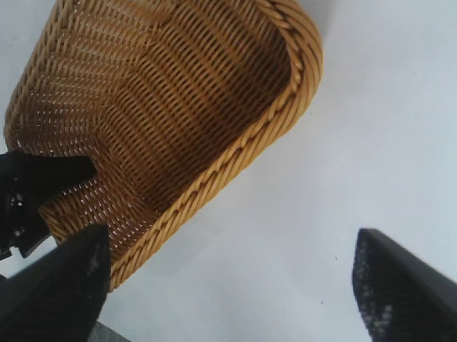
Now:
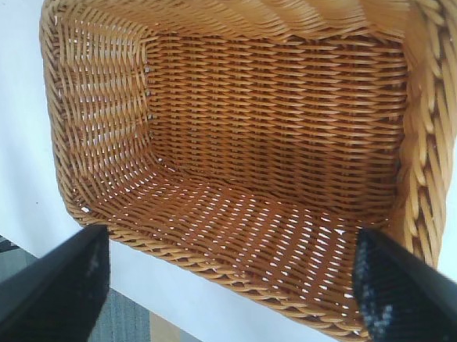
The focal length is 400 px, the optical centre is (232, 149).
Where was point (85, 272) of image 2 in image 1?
on the gripper
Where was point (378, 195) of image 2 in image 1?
hidden
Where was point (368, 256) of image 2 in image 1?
on the gripper
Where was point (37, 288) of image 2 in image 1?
on the gripper
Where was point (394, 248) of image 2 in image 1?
on the gripper
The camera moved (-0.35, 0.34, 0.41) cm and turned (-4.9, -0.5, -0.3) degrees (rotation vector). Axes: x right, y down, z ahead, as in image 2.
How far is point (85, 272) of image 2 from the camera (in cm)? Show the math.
Match in image 1: it moves with the camera, so can't triangulate
Estimated depth ≈ 10.3 cm
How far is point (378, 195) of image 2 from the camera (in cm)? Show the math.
Match in image 1: hidden, so can't triangulate
Estimated depth ≈ 25.6 cm
